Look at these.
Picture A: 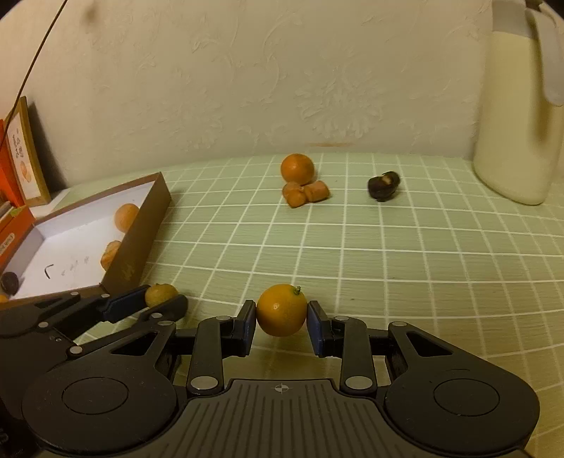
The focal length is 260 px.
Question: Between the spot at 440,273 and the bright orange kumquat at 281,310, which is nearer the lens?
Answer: The bright orange kumquat at 281,310

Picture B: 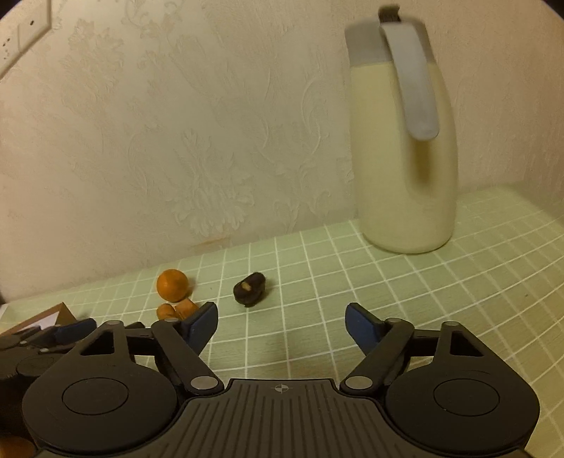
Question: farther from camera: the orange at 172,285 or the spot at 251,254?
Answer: The spot at 251,254

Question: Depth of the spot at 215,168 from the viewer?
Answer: 359mm

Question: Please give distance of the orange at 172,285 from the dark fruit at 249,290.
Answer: 106mm

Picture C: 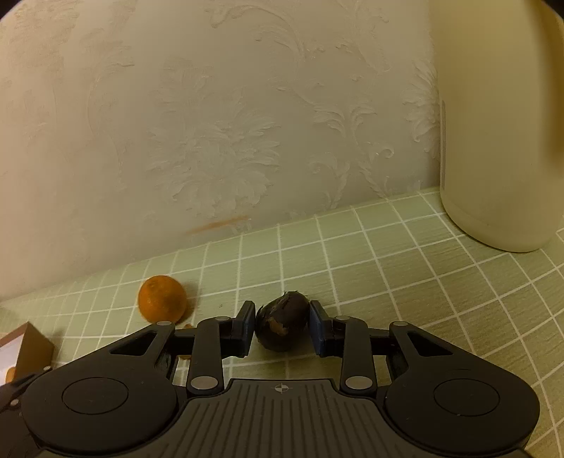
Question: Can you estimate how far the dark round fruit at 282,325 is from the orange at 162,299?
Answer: 108mm

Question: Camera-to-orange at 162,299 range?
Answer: 183mm

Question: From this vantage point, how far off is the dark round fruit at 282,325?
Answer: 124mm

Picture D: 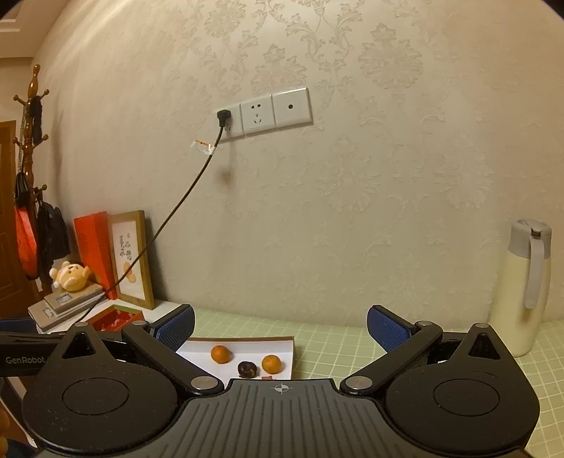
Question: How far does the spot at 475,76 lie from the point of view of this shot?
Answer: 360mm

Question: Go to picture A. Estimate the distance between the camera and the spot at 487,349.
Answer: 133mm

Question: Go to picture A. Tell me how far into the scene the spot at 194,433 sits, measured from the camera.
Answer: 40mm

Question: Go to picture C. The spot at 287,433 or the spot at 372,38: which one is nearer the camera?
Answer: The spot at 287,433

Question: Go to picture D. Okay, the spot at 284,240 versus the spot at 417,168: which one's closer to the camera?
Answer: The spot at 417,168

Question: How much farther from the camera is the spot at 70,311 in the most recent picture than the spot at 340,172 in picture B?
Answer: 394mm

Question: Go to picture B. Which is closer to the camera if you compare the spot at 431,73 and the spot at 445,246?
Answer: The spot at 431,73

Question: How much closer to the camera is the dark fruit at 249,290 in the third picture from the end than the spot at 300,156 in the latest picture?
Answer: 311mm

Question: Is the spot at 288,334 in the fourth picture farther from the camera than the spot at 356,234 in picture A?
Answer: Yes

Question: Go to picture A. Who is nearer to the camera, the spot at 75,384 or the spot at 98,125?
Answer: The spot at 75,384

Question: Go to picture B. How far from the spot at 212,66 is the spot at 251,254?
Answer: 268mm

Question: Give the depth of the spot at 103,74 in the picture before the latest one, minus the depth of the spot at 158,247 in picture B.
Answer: -243mm

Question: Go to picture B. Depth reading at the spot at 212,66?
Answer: 284mm

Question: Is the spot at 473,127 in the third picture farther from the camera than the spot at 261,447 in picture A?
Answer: Yes

